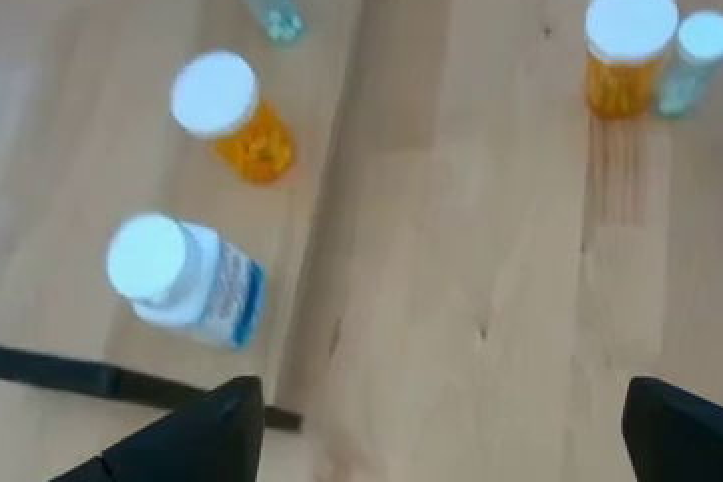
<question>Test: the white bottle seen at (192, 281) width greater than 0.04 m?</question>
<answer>yes</answer>
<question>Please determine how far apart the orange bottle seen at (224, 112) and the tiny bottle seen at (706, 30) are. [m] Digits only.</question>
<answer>0.244</answer>
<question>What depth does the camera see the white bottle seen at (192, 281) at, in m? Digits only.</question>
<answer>0.291</answer>
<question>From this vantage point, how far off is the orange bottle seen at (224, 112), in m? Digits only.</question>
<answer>0.315</answer>
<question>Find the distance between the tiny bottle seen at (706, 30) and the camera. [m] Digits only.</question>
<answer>0.321</answer>
